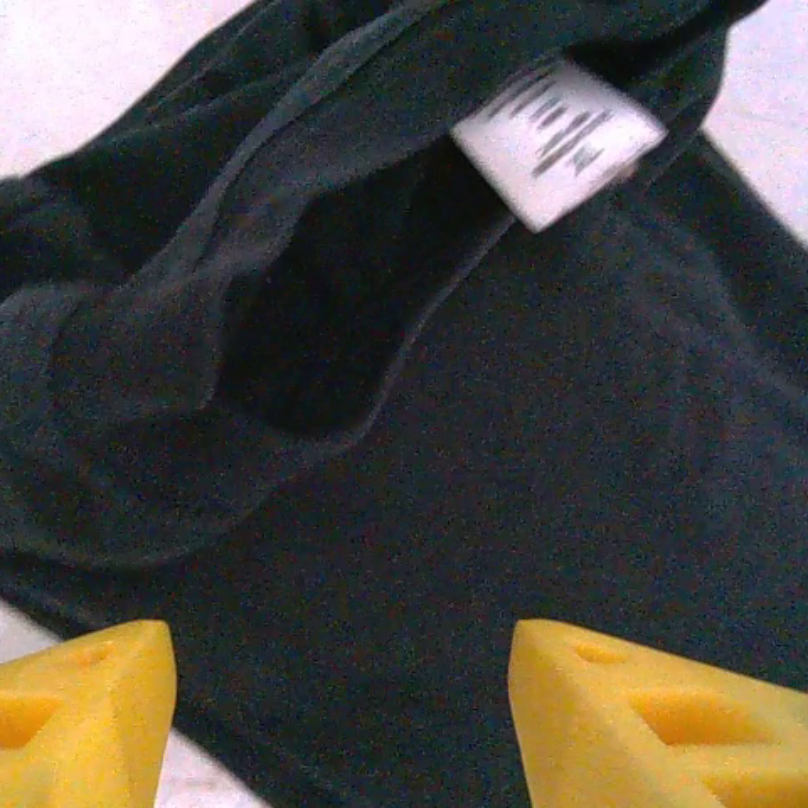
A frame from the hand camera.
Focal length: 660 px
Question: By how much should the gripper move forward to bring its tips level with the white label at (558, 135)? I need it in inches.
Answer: About 2.7 inches

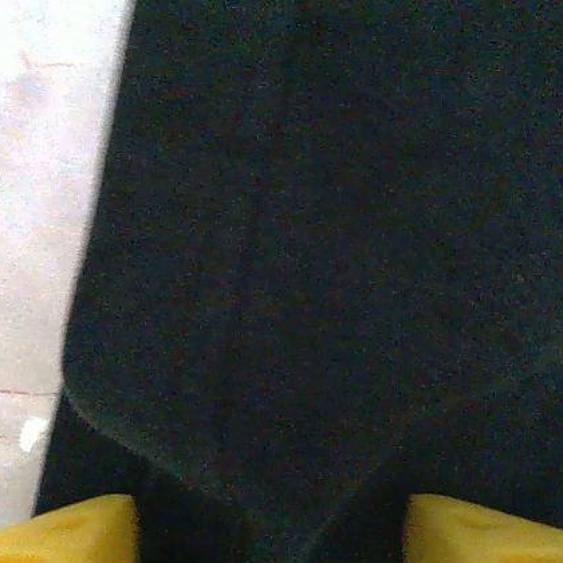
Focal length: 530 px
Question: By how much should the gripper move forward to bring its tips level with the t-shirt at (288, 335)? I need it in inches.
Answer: About 0.6 inches

